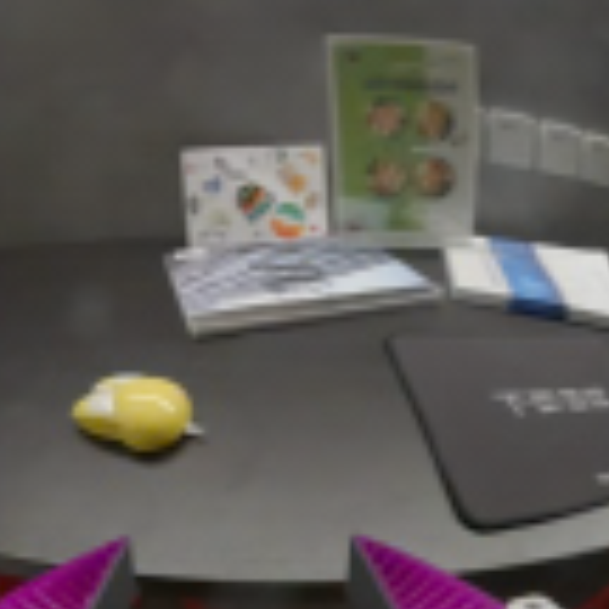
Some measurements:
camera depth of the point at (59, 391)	395 mm
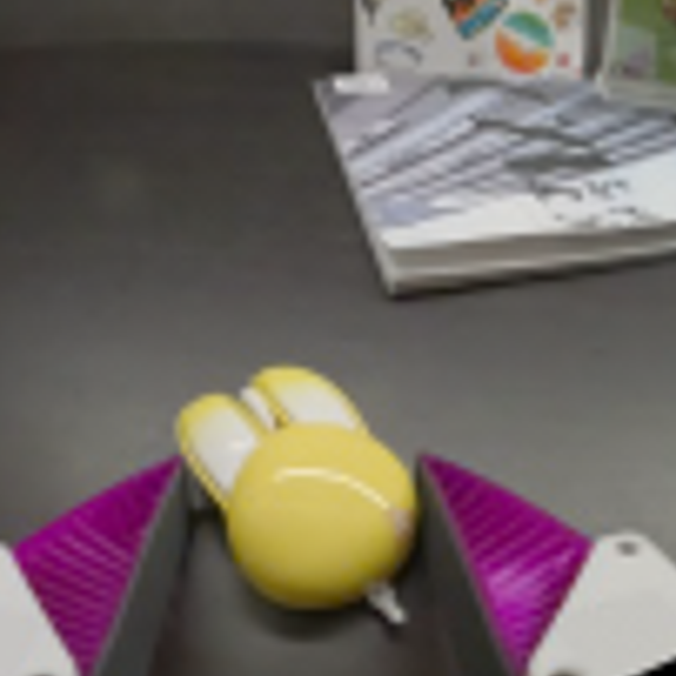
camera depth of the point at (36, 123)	394 mm
